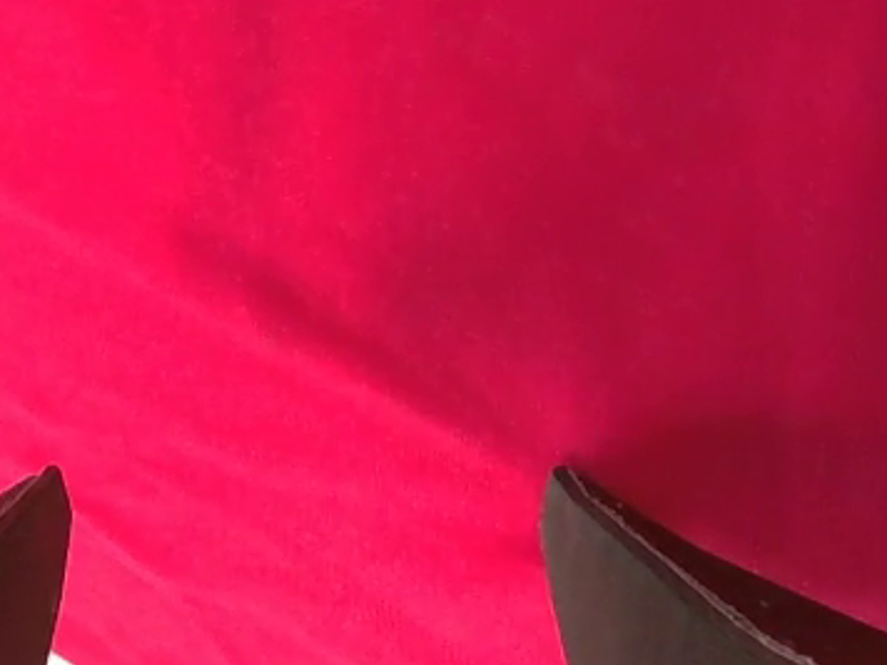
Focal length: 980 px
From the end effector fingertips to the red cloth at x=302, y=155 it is 2.1 inches.
